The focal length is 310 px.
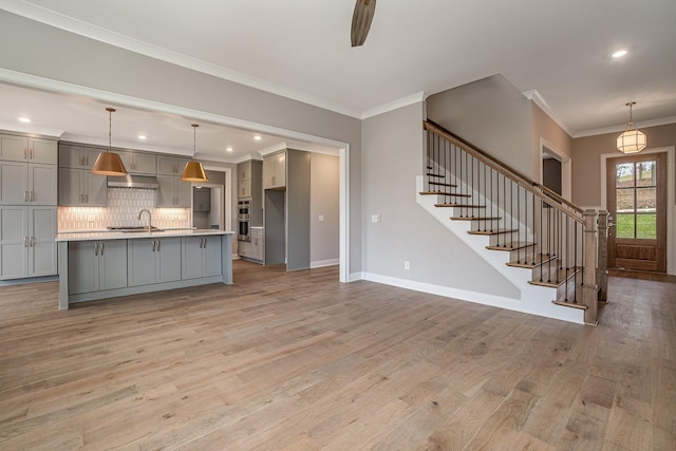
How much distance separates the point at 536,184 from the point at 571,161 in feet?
11.2

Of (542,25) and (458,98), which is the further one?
(458,98)

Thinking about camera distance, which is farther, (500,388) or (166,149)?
(166,149)

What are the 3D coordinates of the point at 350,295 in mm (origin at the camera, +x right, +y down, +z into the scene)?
(174, 997, 4480)

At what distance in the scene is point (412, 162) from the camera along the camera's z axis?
477 centimetres

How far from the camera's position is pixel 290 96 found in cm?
443

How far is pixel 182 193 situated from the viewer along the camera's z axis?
742cm

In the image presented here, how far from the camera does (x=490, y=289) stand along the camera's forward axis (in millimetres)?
3984

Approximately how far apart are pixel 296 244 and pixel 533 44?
5.12 meters

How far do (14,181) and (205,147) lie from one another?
323 cm

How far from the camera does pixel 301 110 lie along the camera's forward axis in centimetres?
459

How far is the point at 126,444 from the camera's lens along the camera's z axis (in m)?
1.55

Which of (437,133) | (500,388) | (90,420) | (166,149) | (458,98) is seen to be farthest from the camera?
(166,149)

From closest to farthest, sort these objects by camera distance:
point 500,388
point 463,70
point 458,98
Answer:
point 500,388 → point 463,70 → point 458,98

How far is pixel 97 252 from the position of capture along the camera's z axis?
165 inches

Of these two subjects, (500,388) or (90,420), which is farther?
(500,388)

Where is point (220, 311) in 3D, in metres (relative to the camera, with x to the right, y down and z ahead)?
(-1.40, 1.02, 3.73)

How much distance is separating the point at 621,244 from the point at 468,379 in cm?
663

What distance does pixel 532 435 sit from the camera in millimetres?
1622

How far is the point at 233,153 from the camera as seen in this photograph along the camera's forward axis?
772 centimetres

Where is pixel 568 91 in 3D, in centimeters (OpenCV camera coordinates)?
(345, -200, 468)

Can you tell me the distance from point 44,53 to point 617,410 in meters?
5.03

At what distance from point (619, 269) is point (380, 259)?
527 cm
